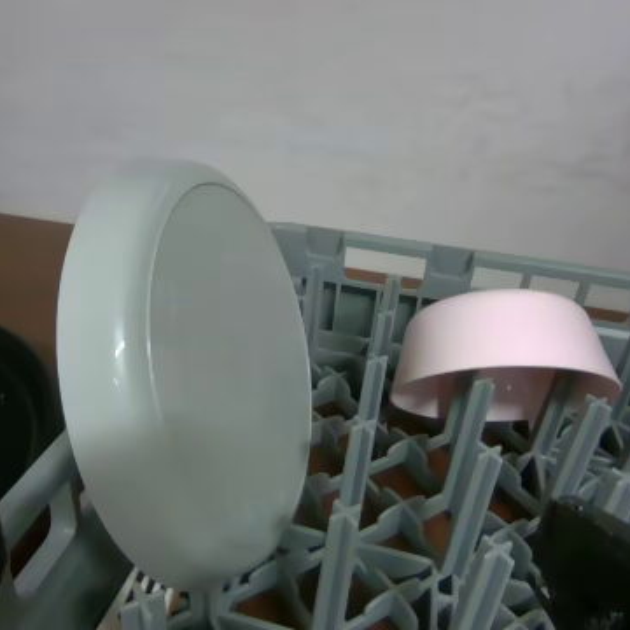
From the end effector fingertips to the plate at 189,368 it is 112 millimeters.
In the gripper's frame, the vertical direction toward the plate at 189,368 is down.
